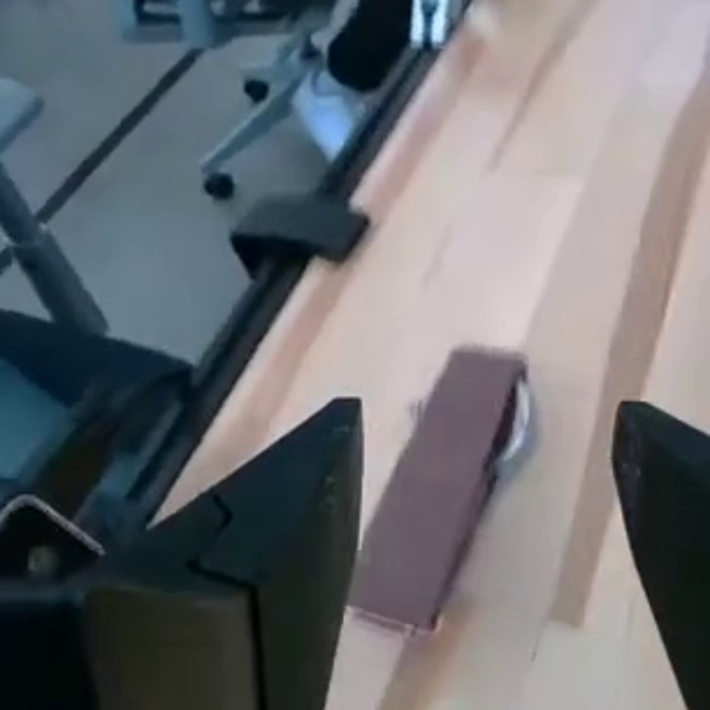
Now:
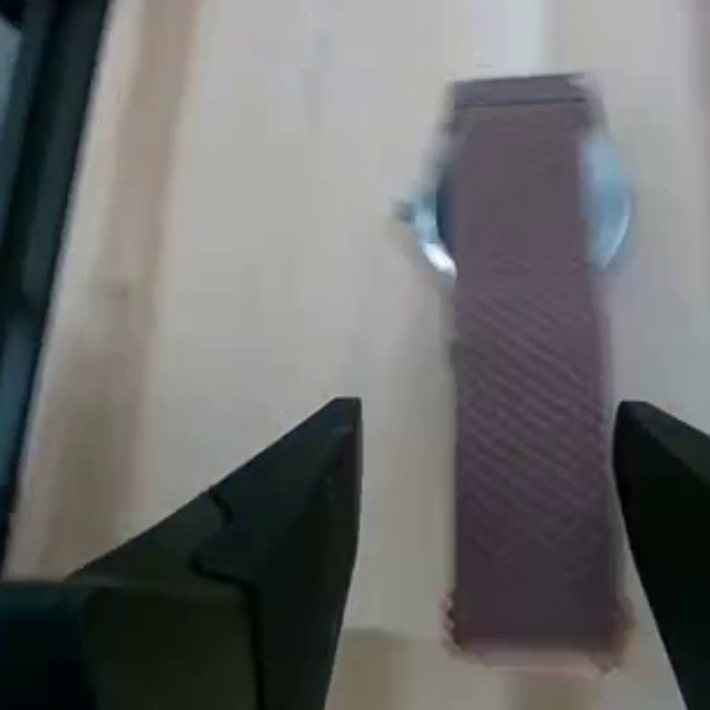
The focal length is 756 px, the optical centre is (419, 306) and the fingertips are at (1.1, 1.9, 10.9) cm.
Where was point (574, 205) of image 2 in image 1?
[501, 416]
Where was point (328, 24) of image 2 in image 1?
[411, 304]
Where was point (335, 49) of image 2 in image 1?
[409, 317]
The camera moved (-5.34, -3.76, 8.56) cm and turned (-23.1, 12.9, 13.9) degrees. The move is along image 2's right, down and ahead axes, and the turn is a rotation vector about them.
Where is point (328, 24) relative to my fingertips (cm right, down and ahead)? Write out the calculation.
Same point in image 1: (411, 304)
Lens distortion: small
Corrected for the turn = (411, 304) rotated by (23.1, -12.9, -13.9) degrees = (188, 3)
Shift in x = 188 - 328 = -140 px
Pixels from centre = 188 - 419 = -231 px
Depth = (focal length × move right - pixels from centre × move ahead) / shift = (756 × (-5.34) - (-231) × 8.56) / (-140) = (-4037.04 - (-1977.36)) / (-140) = -2059.68 / (-140) = 14.7 cm
Right of the camera = (x - centre x) × depth / focal length = (328 - 419) × 14.7 / 756 = -1.8 cm
Down from the camera = (y - centre y) × depth / focal length = (24 - 306) × 14.7 / 756 = -5.5 cm
From the fingertips = (right, down, depth) - fingertips = (-1.8, -5.5, 14.7) - (1.1, 1.9, 10.9) = (-2.9, -7.4, 3.8) cm
Is that point where the fingertips would close? no
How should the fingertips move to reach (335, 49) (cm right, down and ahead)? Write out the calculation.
Same point in image 1: (409, 317)
Lens distortion: small
Corrected for the turn = (409, 317) rotated by (23.1, -12.9, -13.9) degrees = (190, 19)
Shift in x = 190 - 335 = -145 px
Pixels from centre = 190 - 419 = -229 px
Depth = (focal length × move right - pixels from centre × move ahead) / shift = (756 × (-5.34) - (-229) × 8.56) / (-145) = (-4037.04 - (-1960.24)) / (-145) = -2076.8 / (-145) = 14.3 cm
Right of the camera = (x - centre x) × depth / focal length = (335 - 419) × 14.3 / 756 = -1.6 cm
Down from the camera = (y - centre y) × depth / focal length = (49 - 306) × 14.3 / 756 = -4.9 cm
From the fingertips = (right, down, depth) - fingertips = (-1.6, -4.9, 14.3) - (1.1, 1.9, 10.9) = (-2.7, -6.8, 3.4) cm
Is that point where the fingertips would close? no
